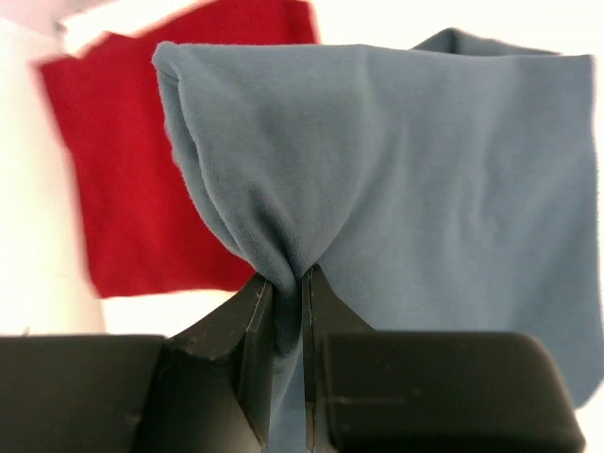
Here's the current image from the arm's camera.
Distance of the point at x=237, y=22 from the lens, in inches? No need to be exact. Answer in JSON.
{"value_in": 11}
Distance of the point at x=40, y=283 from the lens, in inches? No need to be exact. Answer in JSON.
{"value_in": 16}
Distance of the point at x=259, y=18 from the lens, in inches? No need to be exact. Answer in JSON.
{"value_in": 11}
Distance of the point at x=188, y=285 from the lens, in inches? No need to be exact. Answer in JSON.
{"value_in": 13}
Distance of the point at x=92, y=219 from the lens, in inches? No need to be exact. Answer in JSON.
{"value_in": 13}
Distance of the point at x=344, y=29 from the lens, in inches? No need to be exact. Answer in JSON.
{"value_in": 10}
